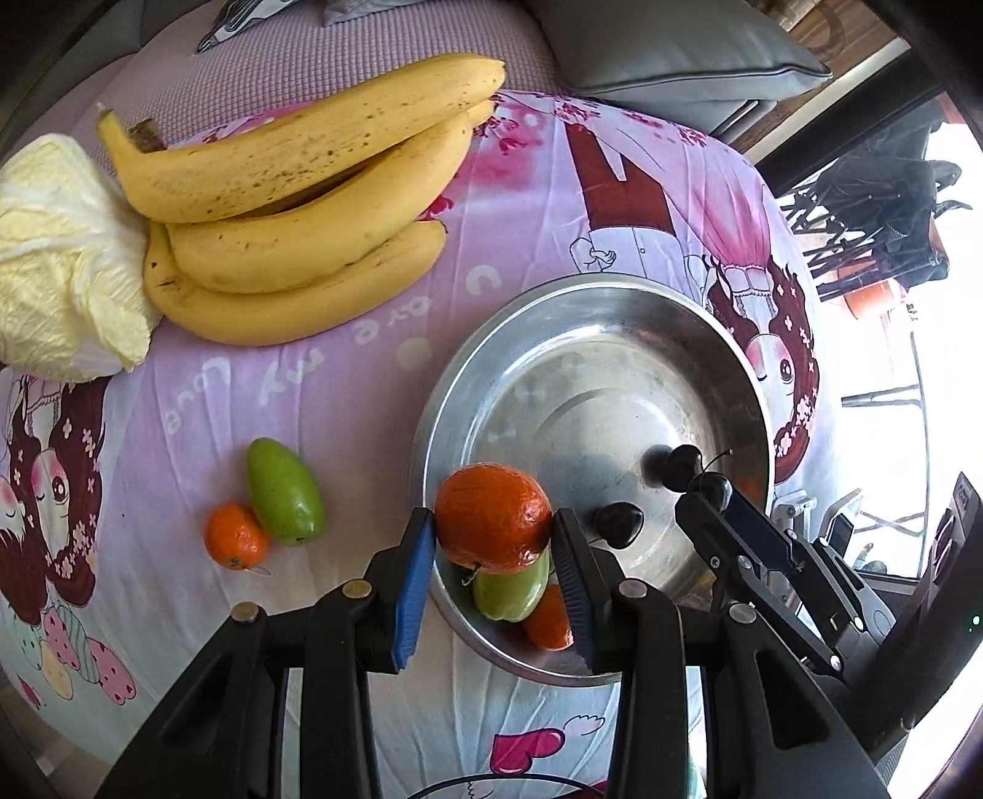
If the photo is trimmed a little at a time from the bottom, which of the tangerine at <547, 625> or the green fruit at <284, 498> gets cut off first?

the tangerine

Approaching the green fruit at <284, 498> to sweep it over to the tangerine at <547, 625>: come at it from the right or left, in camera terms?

left

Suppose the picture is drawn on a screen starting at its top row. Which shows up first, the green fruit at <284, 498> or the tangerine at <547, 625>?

the green fruit

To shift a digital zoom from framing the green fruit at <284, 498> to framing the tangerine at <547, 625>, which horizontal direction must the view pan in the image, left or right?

right

